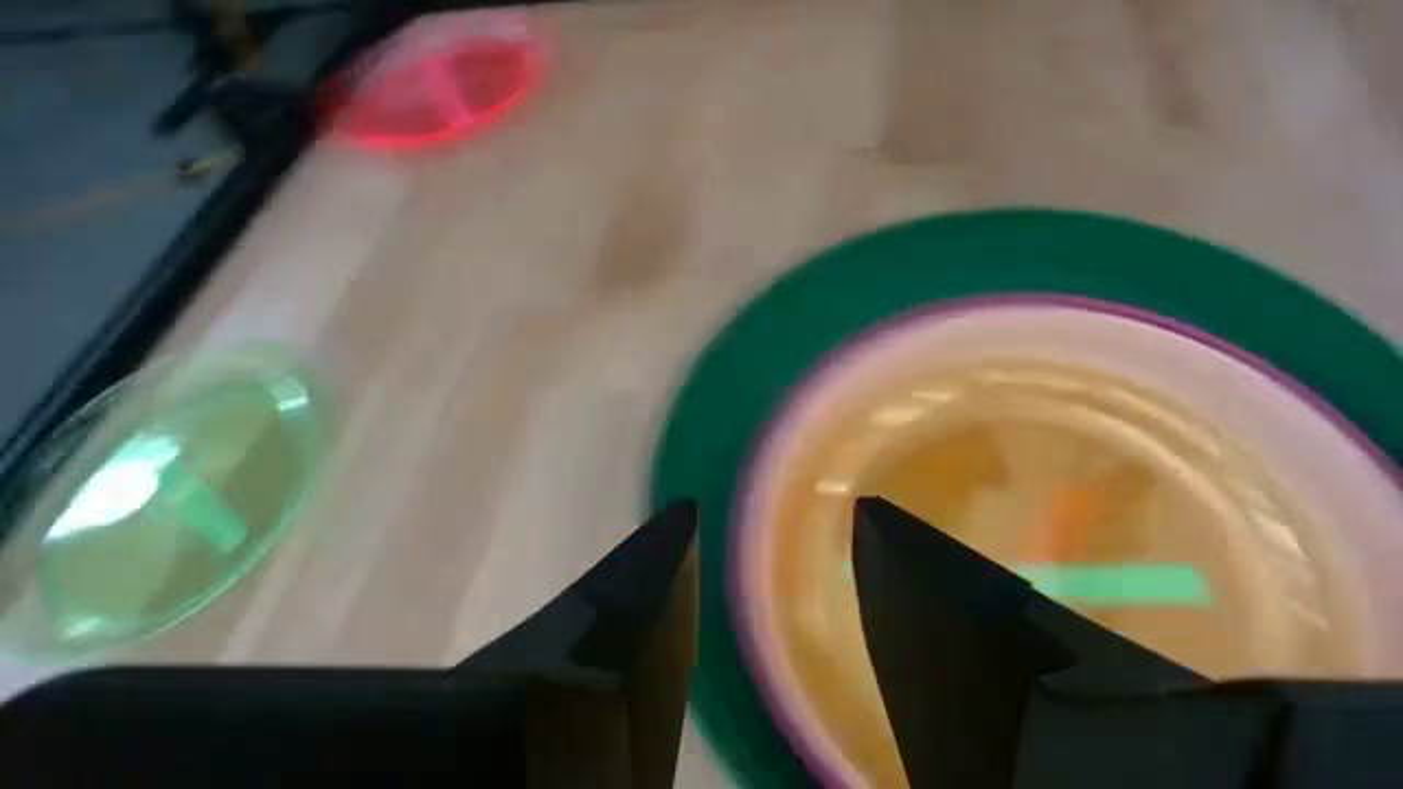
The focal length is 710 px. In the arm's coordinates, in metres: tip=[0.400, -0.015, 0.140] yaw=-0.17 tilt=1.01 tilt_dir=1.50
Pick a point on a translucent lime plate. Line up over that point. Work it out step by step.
Translucent lime plate: pixel (180, 505)
Where the gripper would land: (806, 715)
Offset right in the picture ≈ -0.278 m
Offset up in the picture ≈ 0.106 m
Picture right, in the arm's axes = (cos(yaw), sin(yaw)) = (cos(-0.17), sin(-0.17)) = (0.986, -0.169)
Picture up, in the arm's axes = (-sin(yaw), cos(yaw)) = (0.169, 0.986)
Move = offset right × picture right + offset up × picture up = -0.278 × (0.986, -0.169) + 0.106 × (0.169, 0.986) = (-0.256, 0.151) m
New position = tip + move = (0.400, -0.015) + (-0.256, 0.151) = (0.144, 0.136) m
Distance to move = √((-0.256)² + 0.151²) = 0.297 m
Already lined up (within 0.02 m)? 0.297 ≥ 0.02, so no
